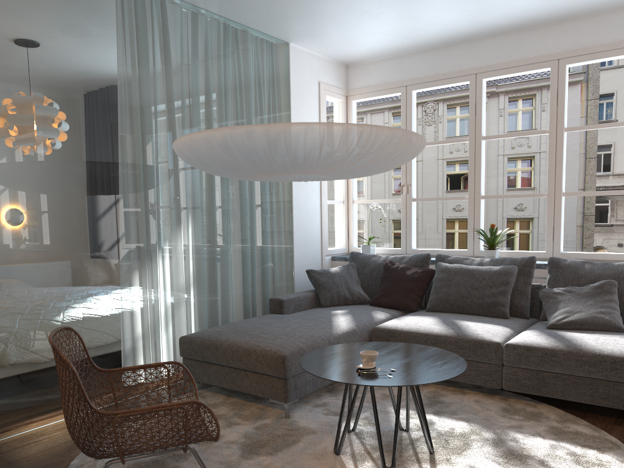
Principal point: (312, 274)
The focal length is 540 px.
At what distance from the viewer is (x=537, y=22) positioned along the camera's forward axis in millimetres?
4461

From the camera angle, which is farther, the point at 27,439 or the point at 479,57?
the point at 479,57

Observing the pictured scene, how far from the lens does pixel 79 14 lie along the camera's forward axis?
10.7 feet

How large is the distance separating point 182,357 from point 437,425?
1959mm

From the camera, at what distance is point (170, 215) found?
3.89m

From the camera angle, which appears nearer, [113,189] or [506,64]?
[113,189]

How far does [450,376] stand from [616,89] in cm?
5960

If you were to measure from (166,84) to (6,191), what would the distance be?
1384 mm

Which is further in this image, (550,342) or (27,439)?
(550,342)

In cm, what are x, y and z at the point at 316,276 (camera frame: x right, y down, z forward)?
(4, 2, 479)

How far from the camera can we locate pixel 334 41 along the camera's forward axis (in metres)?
4.85

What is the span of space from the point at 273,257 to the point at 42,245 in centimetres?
209

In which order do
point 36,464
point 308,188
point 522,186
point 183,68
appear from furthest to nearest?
point 522,186 > point 308,188 > point 183,68 > point 36,464

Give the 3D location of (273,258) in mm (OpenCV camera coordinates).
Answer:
(-347, -148, 4837)

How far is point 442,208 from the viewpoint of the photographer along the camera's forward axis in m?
62.8

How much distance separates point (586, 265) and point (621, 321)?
0.56 metres

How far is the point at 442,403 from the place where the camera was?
3464 mm

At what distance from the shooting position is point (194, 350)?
3.66 m

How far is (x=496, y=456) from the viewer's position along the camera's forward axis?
2.69 m

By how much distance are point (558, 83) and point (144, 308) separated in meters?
3.75

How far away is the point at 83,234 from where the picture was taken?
336 centimetres

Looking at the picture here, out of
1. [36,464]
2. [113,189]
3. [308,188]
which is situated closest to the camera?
[36,464]

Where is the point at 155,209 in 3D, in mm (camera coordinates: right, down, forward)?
(-1099, -454, 3789)
